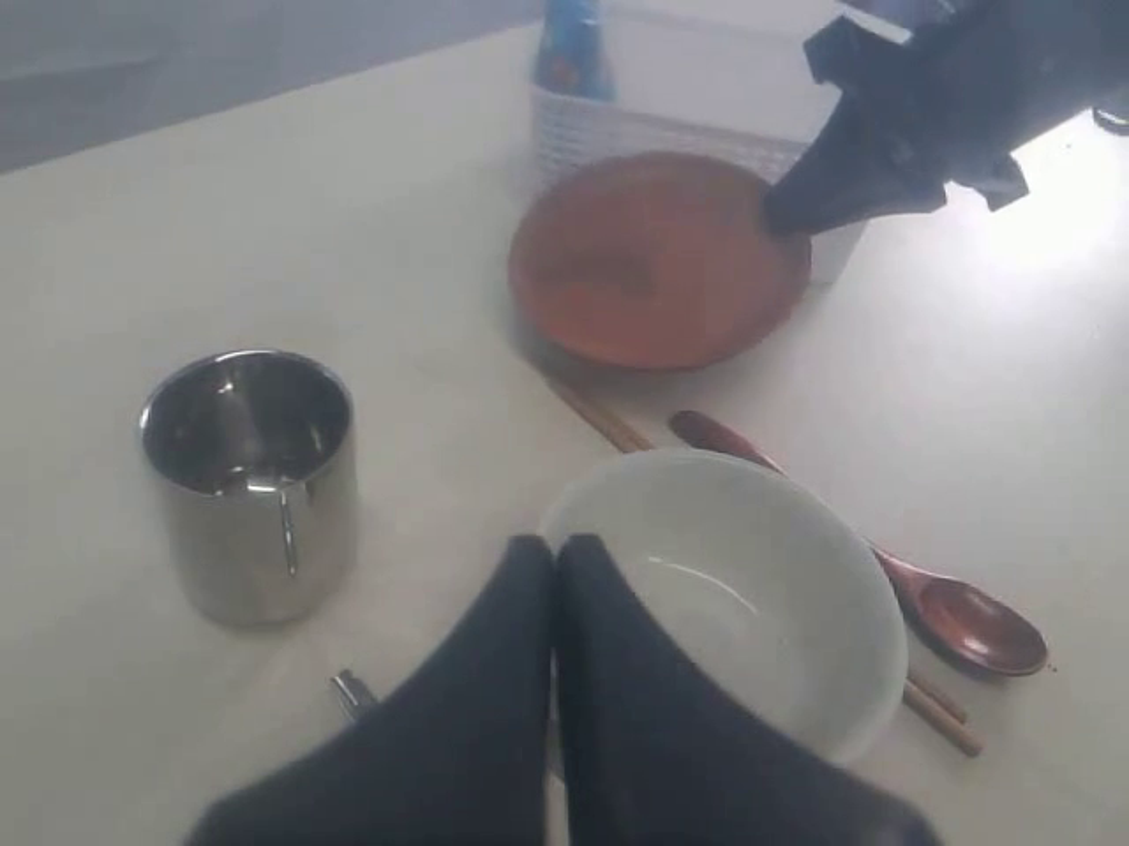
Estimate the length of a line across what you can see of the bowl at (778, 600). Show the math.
Physical size ≈ 12.9 cm
Edges: (611, 462), (899, 701)
Apparent size = sqrt((899 - 611)^2 + (701 - 462)^2) = 374 px
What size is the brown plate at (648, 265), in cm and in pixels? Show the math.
Physical size ≈ 15.0 cm
Edges: (510, 261), (810, 261)
Apparent size = 810 - 510 = 300 px
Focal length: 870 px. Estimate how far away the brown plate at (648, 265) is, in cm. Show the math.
Depth = focal length * physical size / apparent size = 870 * 15.0 / 300 = 43.5 cm
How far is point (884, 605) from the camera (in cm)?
30.3
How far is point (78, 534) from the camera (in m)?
0.34
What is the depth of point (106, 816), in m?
0.27
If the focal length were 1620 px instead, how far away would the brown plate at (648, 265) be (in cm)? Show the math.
Depth = focal length * physical size / apparent size = 1620 * 15.0 / 300 = 81.0 cm
